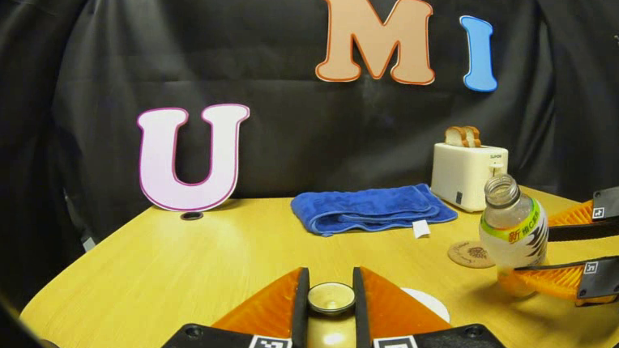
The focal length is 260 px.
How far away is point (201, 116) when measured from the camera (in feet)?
1.993

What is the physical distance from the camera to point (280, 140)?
65.2cm

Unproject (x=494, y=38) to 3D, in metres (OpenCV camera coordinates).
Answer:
(0.638, -0.536, 0.613)

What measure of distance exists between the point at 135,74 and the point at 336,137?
587 mm

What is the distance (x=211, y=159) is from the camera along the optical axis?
2.110 ft

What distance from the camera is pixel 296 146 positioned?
661 millimetres

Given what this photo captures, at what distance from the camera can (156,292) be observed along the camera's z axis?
256 millimetres

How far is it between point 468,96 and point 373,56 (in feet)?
1.156

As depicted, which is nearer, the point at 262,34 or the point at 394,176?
the point at 262,34

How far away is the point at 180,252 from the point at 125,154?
389 mm

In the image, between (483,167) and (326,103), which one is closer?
(483,167)

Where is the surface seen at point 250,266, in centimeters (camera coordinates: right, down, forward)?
(-8.7, 15.2, 34.8)

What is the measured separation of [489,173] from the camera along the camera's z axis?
47.1 cm

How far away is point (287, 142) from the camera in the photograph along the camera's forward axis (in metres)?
0.655

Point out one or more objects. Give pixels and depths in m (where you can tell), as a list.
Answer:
- teacup lid (330, 299)
- white toaster (468, 174): 0.497 m
- round coaster (470, 256): 0.312 m
- folded blue towel (366, 209): 0.513 m
- wooden table (180, 266): 0.331 m
- bottle (512, 231): 0.144 m

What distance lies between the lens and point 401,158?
69.6cm

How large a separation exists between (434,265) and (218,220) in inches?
17.09
